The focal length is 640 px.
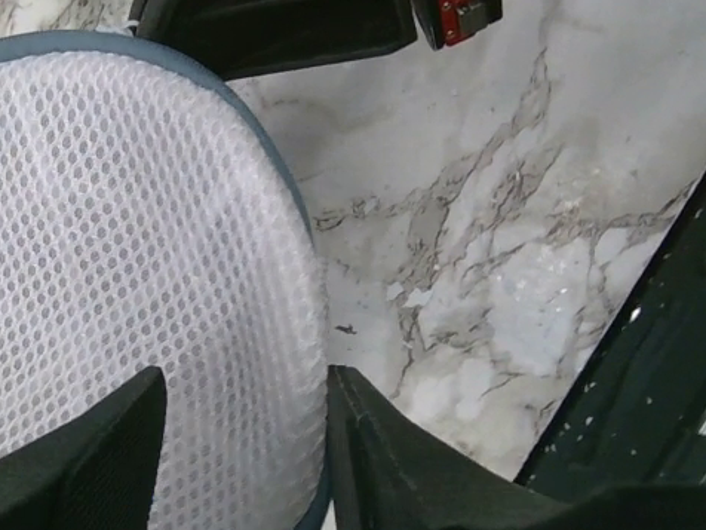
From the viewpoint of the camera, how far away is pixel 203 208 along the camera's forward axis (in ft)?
0.501

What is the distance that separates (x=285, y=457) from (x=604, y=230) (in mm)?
190

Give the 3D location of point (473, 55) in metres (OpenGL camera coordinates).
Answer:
(0.050, 0.088, -0.285)

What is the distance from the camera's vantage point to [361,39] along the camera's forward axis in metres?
0.169

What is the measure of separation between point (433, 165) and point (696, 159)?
106mm

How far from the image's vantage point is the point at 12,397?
16.1 centimetres

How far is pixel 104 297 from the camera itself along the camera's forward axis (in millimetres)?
160

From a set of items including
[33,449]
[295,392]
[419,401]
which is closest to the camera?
[33,449]

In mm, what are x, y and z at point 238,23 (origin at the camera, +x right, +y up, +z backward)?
(-30, 61, -164)

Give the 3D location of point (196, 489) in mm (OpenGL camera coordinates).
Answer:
(-37, -53, -147)

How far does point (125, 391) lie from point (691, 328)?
24.2cm

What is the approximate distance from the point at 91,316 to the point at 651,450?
23.0cm

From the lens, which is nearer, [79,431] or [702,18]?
[79,431]

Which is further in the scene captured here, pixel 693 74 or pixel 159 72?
pixel 693 74

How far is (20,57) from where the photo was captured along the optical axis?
0.160 m

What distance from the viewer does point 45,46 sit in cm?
16.0

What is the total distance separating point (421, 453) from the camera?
9.2 centimetres

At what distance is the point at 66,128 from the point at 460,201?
0.561 feet

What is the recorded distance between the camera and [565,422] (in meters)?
0.276

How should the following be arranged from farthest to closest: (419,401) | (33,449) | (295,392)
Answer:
(419,401), (295,392), (33,449)

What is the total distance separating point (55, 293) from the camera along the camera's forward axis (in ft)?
0.531

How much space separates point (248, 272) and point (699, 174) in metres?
0.216

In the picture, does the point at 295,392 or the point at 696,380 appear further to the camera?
the point at 696,380
